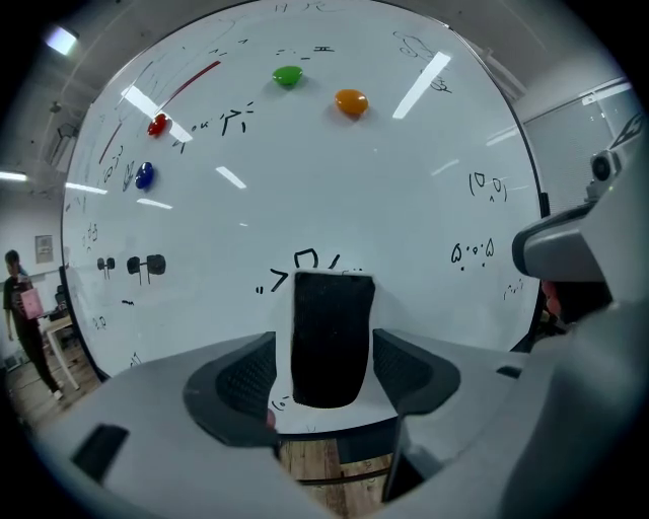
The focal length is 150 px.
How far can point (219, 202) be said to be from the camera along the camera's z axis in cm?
10.7

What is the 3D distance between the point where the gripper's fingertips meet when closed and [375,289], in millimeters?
45

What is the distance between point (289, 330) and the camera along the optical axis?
0.399 feet

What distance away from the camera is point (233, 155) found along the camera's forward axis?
0.10 meters

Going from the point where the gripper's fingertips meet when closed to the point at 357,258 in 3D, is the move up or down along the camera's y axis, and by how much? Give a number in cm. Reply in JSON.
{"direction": "up", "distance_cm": 5.3}

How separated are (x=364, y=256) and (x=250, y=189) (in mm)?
105

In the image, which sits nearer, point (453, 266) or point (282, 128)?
point (282, 128)

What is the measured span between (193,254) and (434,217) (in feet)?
0.71

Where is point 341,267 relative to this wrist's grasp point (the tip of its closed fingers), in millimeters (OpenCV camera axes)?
(4, -47, 9)

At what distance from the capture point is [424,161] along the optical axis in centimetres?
11.4

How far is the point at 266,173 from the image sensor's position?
107mm

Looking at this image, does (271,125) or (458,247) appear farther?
(458,247)

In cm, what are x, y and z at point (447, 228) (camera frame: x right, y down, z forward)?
(11.7, -2.9, 12.2)

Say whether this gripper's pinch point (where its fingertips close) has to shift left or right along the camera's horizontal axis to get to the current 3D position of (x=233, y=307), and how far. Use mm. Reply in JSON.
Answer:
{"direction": "left", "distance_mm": 87}

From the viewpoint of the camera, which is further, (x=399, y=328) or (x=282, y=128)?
(x=399, y=328)

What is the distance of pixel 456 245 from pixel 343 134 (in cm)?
14.9

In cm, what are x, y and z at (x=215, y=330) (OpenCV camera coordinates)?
(-10.3, 6.8, 11.8)

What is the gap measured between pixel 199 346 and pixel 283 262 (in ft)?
0.43

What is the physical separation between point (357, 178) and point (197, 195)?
5.39 inches

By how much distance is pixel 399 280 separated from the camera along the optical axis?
12.4cm

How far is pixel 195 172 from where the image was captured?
101mm

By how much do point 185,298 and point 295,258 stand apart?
0.12m

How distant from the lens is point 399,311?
0.417ft

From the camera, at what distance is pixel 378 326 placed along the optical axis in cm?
12.7

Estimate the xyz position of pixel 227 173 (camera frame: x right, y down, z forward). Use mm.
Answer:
(-81, -70, 104)
